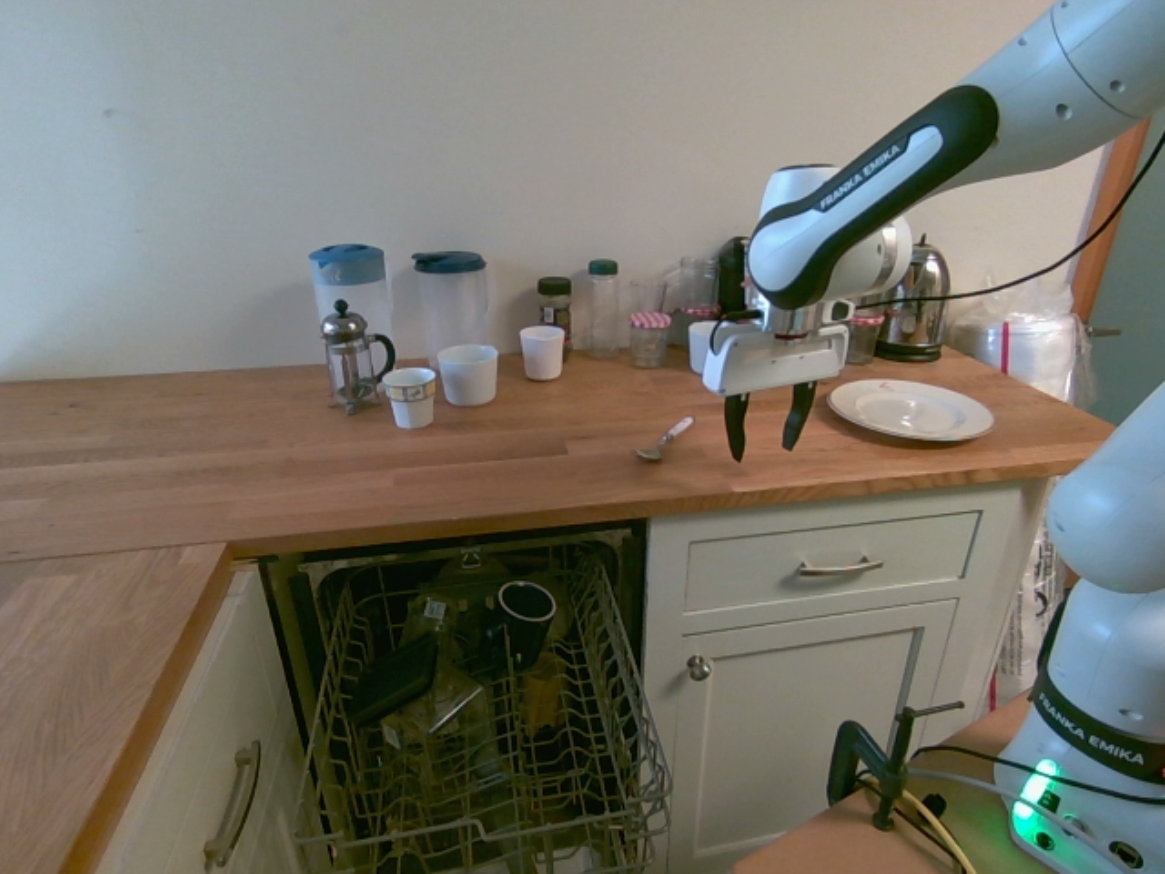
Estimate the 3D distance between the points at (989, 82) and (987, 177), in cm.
7.0
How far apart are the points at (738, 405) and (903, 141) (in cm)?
35.8
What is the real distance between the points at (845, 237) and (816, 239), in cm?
2.8
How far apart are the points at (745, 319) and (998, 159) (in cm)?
31.6
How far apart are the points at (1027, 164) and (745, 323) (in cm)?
32.6
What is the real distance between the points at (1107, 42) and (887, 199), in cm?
16.8
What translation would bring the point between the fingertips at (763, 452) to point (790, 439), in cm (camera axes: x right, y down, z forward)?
3.8, -1.6, 0.9
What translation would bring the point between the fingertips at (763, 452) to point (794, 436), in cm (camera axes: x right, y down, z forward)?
4.0, -2.1, 0.1
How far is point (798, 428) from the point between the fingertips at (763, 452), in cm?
5.3
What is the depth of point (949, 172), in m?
0.575
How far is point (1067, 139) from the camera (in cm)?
54.8
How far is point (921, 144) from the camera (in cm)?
58.2
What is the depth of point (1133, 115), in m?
0.533
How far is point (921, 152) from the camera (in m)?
0.583
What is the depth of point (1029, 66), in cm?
53.8
